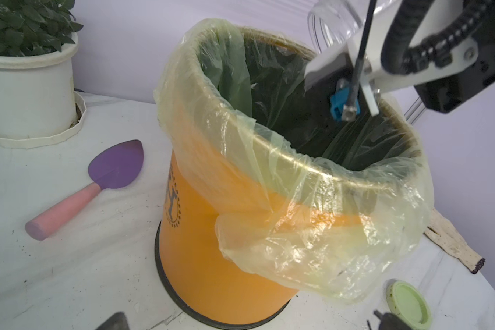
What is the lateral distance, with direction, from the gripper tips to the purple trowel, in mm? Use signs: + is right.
-241
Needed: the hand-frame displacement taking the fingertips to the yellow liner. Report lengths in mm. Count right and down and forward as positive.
(+32, -9, +60)
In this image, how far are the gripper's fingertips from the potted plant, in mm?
416
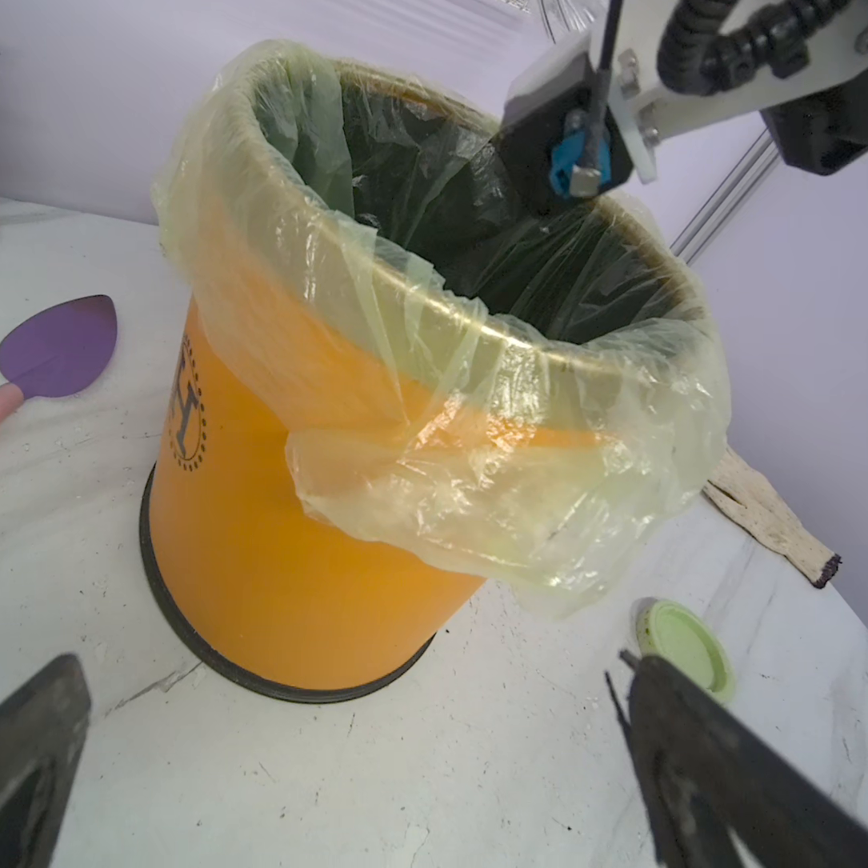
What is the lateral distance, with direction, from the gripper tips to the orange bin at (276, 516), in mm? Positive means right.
-39
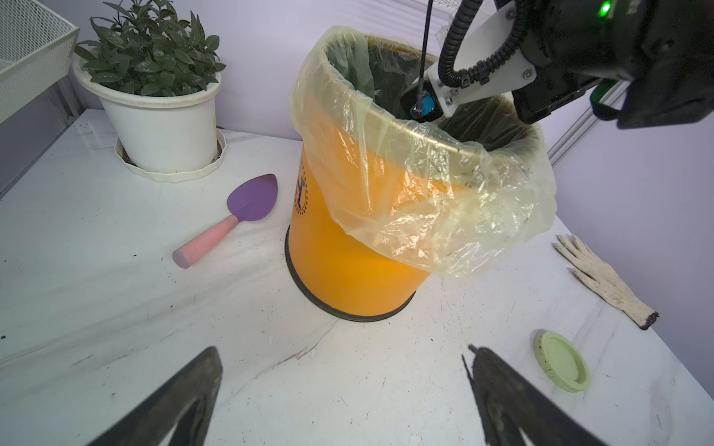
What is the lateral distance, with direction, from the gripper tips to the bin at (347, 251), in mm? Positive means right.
-4
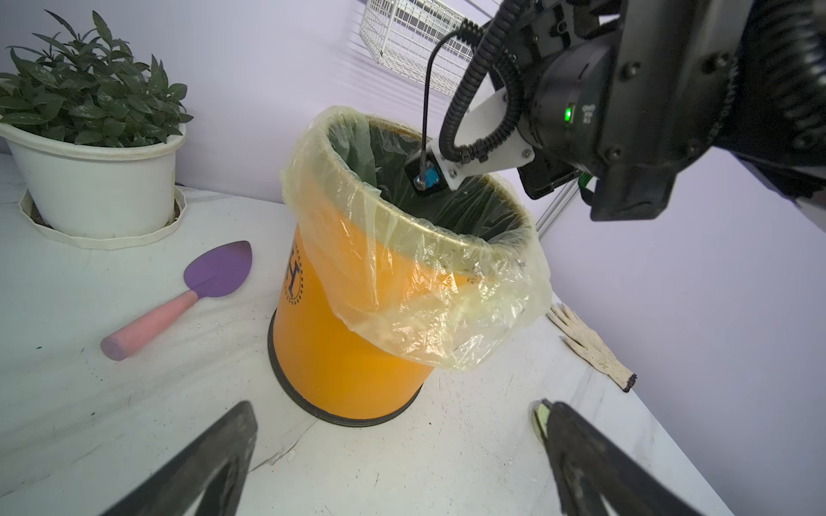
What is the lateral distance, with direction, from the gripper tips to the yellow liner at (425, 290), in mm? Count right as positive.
+13
